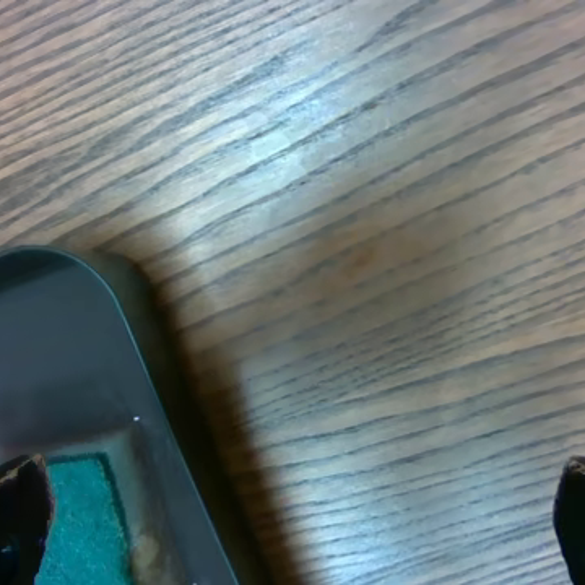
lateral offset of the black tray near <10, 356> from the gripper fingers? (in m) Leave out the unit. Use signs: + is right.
-0.110
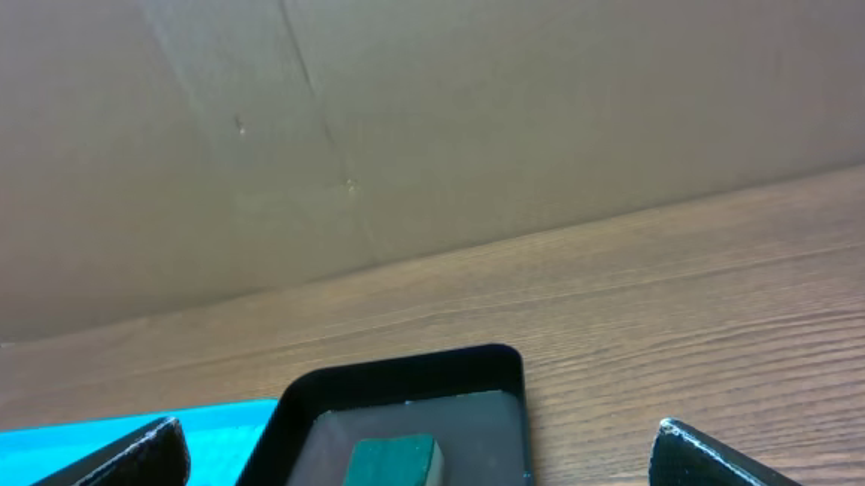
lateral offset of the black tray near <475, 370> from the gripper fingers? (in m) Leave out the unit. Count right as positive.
0.043
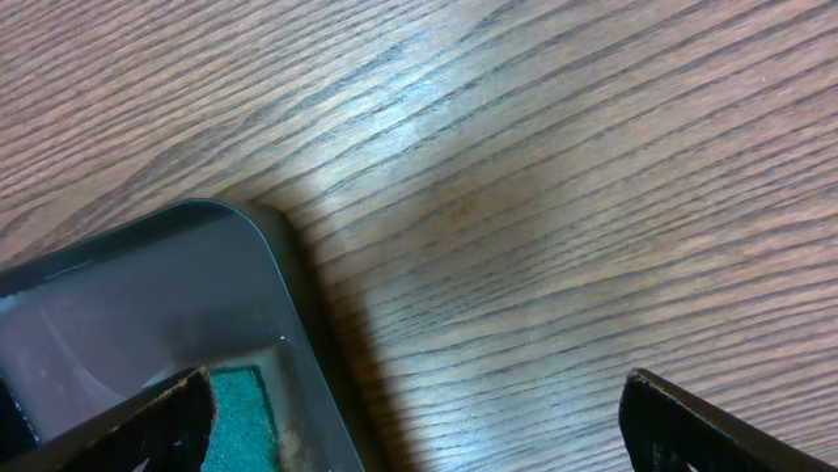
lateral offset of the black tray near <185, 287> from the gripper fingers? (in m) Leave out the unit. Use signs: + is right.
-0.108
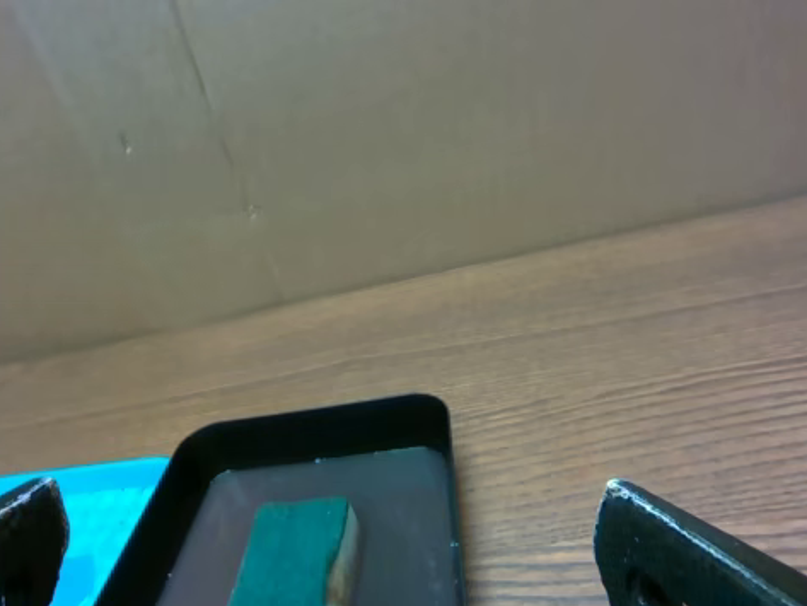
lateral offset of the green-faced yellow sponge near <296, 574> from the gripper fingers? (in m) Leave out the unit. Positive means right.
-0.016
